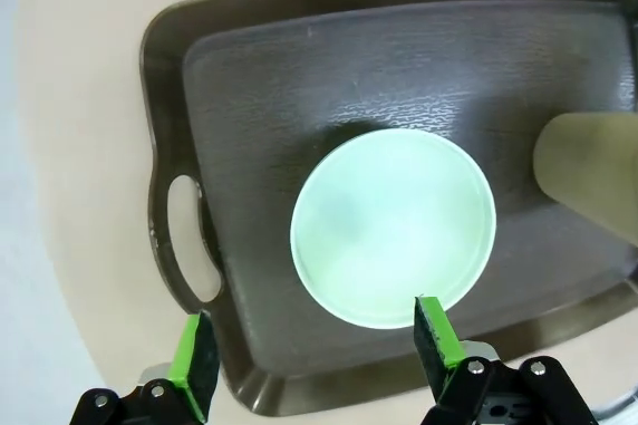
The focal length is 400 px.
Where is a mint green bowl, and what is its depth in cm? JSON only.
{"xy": [393, 228], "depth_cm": 26.1}
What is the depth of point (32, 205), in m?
0.239
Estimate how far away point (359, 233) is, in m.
0.259
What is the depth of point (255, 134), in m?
0.249
